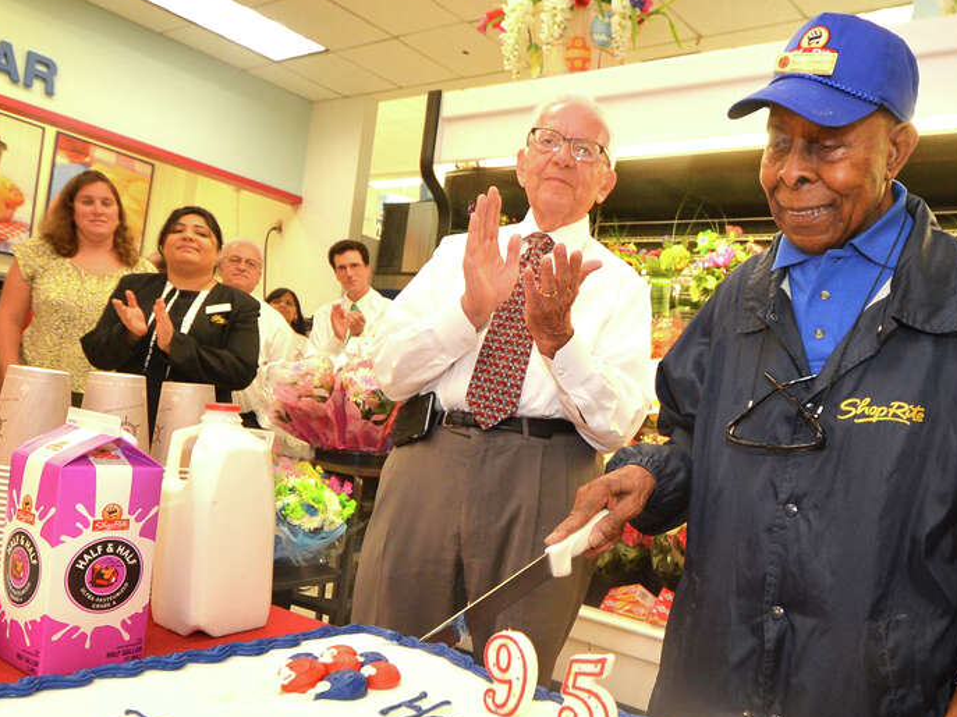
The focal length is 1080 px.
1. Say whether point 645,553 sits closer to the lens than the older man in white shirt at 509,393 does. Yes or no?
No.
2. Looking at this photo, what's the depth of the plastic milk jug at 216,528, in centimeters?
Approx. 121.1 cm.
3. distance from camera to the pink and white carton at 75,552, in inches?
Approx. 40.8 in.
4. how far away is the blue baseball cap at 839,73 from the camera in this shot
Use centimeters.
Approx. 121.1 cm.
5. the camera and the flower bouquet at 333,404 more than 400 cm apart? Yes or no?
No.
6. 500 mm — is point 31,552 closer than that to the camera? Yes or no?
No.
